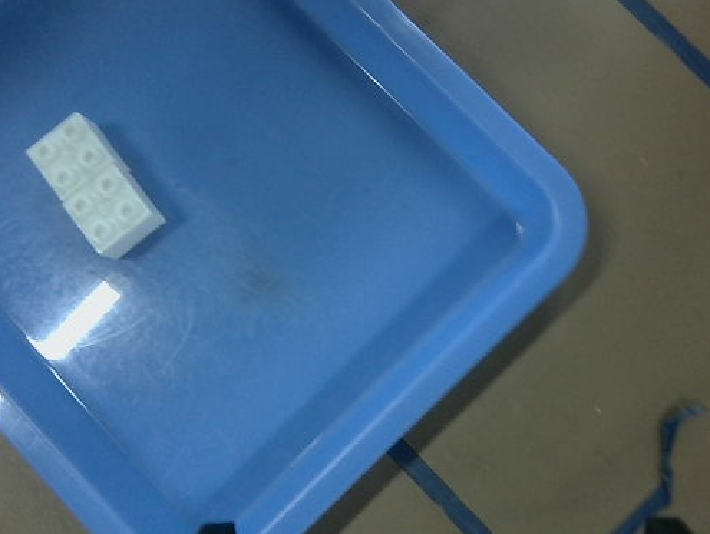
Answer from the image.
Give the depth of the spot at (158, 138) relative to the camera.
approximately 35.1 cm
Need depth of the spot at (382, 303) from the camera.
approximately 32.8 cm
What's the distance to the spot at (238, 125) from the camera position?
approximately 34.7 cm
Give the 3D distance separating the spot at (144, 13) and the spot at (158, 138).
approximately 6.8 cm
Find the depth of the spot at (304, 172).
approximately 34.0 cm
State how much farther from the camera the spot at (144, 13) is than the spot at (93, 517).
approximately 6.0 cm
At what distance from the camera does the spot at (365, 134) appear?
approximately 33.9 cm
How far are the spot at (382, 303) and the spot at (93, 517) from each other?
approximately 16.3 cm
